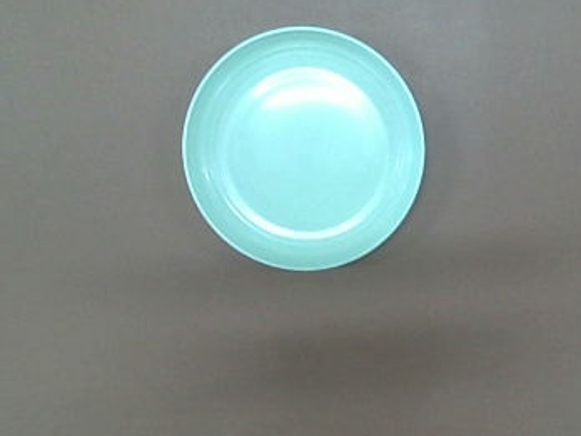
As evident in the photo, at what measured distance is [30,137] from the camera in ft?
1.895

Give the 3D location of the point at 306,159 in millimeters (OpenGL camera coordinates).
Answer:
(14, 49, -548)

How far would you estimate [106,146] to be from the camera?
571 millimetres

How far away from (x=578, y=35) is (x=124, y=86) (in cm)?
38.2

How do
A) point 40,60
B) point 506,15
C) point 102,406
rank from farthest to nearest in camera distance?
1. point 102,406
2. point 40,60
3. point 506,15

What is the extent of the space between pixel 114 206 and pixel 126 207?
10mm

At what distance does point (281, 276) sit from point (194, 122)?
0.492ft

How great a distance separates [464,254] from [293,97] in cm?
19.9

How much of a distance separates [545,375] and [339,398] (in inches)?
7.30

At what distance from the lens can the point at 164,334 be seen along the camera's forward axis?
0.589 metres

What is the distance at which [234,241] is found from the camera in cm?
54.9

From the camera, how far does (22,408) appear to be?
61.4cm

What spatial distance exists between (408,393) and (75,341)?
0.992 ft

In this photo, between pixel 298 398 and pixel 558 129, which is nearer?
pixel 558 129

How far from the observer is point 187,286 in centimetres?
58.1

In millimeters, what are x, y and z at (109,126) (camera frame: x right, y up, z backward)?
(-153, 78, -569)

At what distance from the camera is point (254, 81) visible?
0.542 metres

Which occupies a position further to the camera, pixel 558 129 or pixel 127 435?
pixel 127 435

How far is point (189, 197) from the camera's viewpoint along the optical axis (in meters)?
0.570

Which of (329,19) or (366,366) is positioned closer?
(329,19)

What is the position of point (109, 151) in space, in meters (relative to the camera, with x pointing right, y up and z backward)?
(-0.154, 0.057, -0.572)

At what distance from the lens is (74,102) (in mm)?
569

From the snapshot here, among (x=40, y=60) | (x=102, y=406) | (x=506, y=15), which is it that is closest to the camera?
(x=506, y=15)
